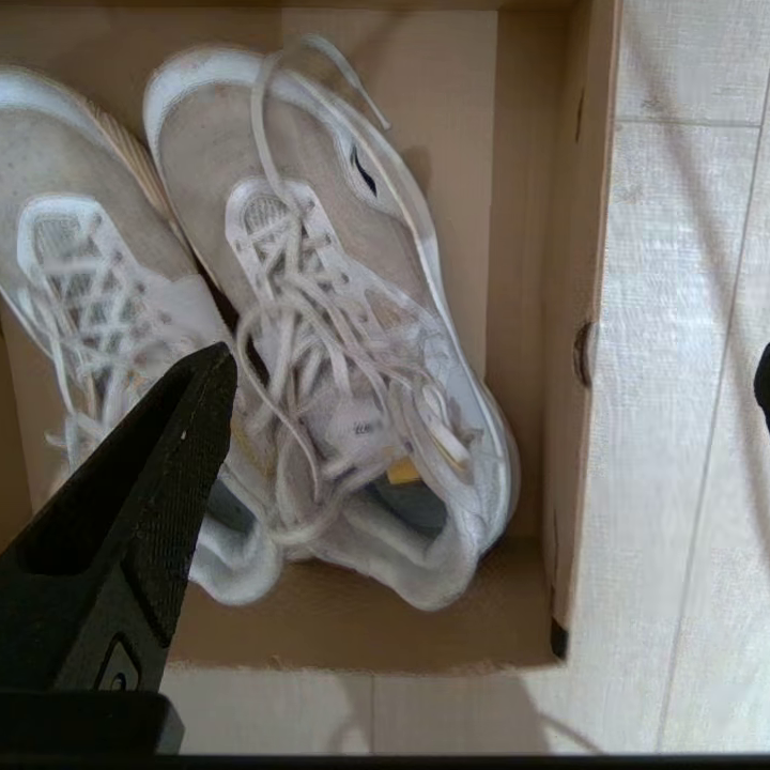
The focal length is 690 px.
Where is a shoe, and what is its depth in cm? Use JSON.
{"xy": [292, 188], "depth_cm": 32.1}
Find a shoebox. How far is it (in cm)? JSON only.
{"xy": [487, 73], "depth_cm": 35.5}
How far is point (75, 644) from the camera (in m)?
0.065
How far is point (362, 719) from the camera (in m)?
0.466
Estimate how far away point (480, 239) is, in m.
0.379
